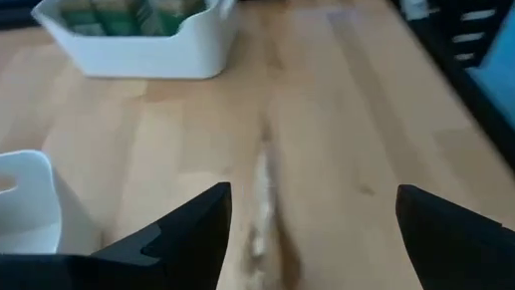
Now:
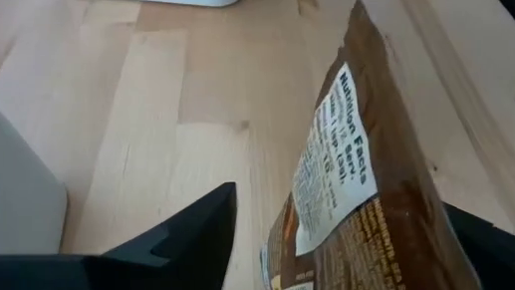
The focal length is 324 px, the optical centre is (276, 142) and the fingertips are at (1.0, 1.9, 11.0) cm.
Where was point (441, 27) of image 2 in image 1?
[378, 81]
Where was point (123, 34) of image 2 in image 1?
[134, 106]
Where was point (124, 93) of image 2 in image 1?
[138, 153]
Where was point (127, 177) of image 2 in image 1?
[142, 216]
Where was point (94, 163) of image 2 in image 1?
[118, 208]
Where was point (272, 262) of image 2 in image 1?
[245, 269]
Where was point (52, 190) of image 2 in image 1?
[89, 228]
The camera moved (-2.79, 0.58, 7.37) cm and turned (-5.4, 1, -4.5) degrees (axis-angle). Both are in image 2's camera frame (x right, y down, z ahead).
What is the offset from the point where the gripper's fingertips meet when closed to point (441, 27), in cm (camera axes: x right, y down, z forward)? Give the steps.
Match in image 1: (378, 81)
Lens distortion: small
Without the rotation = (378, 81) rotated by (5.4, -1, 4.5) degrees = (380, 57)
Parallax in x = 380 - 441 = -61 px
Pixels from centre = 380 - 276 = 104 px
Depth = (focal length * move right - pixels from centre * move ahead) / parallax = (324 * (-2.79) - 104 * 7.37) / (-61) = (-903.96 - 766.48) / (-61) = -1670.44 / (-61) = 27.4 cm
Right of the camera ≈ 14.1 cm
Down from the camera ≈ -9.9 cm
From the fingertips = (right, down, depth) - fingertips = (14.1, -9.9, 27.4) - (1.0, 1.9, 11.0) = (13.1, -11.8, 16.4) cm
Would the fingertips close on that exact spot? no
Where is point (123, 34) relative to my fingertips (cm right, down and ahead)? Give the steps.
Match in image 1: (134, 106)
Lens distortion: small
Without the rotation = (134, 106) rotated by (5.4, -1, 4.5) degrees = (129, 63)
Parallax in y = 63 - 34 = 29 px
Pixels from centre = 63 - 142 = -79 px
Depth = (focal length * move down - pixels from centre * move ahead) / parallax = (324 * 0.58 - (-79) * 7.37) / 29 = (187.92 - (-582.23)) / 29 = 770.15 / 29 = 26.6 cm
Right of the camera ≈ -12.8 cm
Down from the camera ≈ -9.0 cm
From the fingertips = (right, down, depth) - fingertips = (-12.8, -9.0, 26.6) - (1.0, 1.9, 11.0) = (-13.8, -10.9, 15.6) cm
Would the fingertips close on that exact spot? no
